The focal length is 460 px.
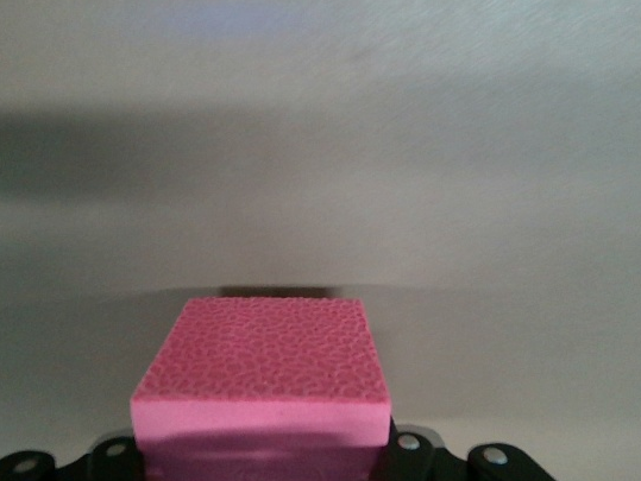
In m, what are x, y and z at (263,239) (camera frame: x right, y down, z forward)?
(-0.021, 0.000, 0.168)

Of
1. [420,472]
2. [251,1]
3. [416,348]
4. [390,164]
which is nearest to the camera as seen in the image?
[420,472]

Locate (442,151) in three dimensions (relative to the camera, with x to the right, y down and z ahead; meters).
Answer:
(0.043, -0.031, 0.161)

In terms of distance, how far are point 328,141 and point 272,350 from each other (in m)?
0.074

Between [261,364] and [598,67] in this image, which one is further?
[598,67]

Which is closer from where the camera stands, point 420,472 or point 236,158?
point 420,472

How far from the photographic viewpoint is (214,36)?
144 mm

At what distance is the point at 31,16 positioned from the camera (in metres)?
0.139

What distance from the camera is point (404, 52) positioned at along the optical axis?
0.149m

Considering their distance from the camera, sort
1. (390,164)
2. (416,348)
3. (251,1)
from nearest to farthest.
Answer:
(251,1) → (390,164) → (416,348)

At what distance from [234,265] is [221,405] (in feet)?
0.242

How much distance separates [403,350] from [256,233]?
0.252ft

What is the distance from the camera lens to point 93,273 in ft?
0.557

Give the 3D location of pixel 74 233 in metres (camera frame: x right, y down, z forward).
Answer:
(-0.090, -0.003, 0.164)

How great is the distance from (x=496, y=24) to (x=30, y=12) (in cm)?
14.8

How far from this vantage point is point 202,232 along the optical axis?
6.55 inches

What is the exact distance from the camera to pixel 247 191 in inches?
6.39

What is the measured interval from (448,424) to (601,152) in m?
0.125

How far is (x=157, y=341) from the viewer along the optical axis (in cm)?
18.0

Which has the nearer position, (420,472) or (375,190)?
(420,472)

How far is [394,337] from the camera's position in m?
0.186

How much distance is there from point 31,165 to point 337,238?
111 millimetres

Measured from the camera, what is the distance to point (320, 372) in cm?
11.6
